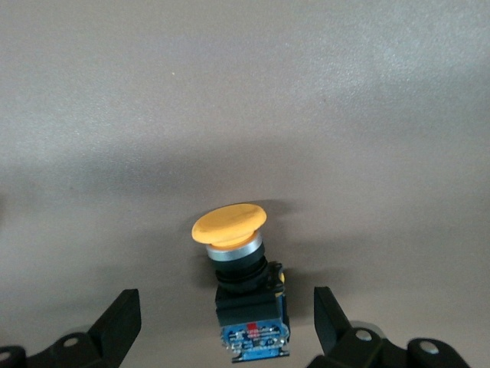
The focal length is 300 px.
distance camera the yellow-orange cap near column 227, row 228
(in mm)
144 millimetres.
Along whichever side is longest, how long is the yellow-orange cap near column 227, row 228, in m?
0.038 metres.
